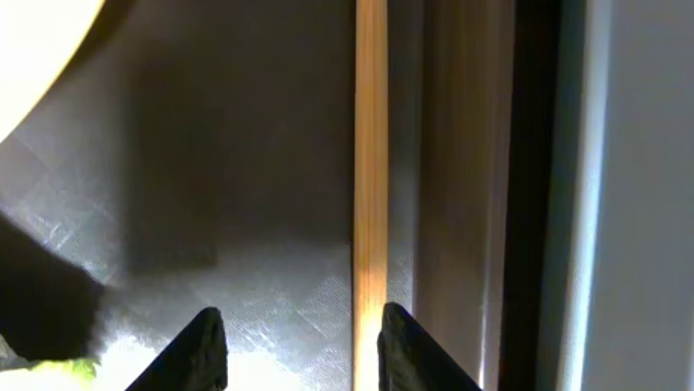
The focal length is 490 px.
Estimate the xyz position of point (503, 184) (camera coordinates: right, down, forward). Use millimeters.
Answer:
(34, -3, 113)

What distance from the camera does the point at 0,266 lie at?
0.322 ft

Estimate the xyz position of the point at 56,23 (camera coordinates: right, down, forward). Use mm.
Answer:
(-54, -32, 84)

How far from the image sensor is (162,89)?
100mm

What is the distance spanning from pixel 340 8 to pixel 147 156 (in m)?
0.053

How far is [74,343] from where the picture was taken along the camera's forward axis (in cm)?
10.5

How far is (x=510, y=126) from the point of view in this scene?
0.112m

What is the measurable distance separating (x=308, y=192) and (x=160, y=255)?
3.6 cm

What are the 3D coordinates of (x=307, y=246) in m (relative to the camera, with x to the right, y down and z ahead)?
(-0.009, 0.012, 0.112)

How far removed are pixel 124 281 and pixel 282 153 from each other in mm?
45

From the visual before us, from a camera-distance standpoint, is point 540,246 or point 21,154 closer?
point 21,154

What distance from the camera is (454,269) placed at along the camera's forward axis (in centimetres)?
11.7

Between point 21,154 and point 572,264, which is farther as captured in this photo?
point 572,264

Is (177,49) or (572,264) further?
(572,264)

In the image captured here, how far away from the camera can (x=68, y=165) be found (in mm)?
98

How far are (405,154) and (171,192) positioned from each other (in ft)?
0.173

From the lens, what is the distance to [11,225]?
9.8 centimetres

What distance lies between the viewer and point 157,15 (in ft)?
0.320

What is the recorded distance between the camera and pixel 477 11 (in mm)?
107

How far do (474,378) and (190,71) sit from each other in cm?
9.4

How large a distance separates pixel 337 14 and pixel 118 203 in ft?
0.206
